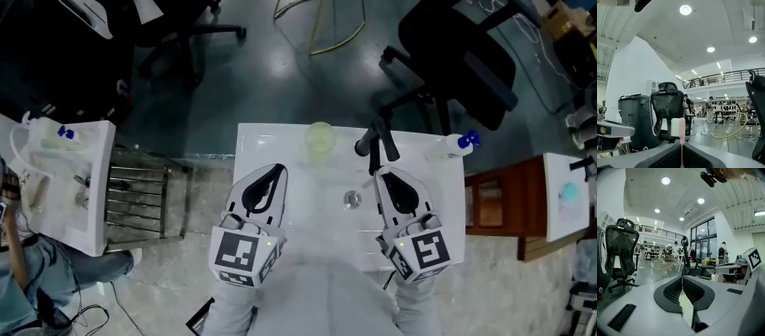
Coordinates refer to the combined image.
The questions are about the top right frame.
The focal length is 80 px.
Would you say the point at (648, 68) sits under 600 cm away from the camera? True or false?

true

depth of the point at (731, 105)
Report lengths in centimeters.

427.0 cm

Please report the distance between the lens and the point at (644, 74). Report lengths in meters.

2.510 m

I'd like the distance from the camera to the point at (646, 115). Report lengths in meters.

1.227 m

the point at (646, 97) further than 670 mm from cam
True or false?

true

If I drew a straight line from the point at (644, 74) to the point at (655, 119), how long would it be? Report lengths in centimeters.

167.0 cm

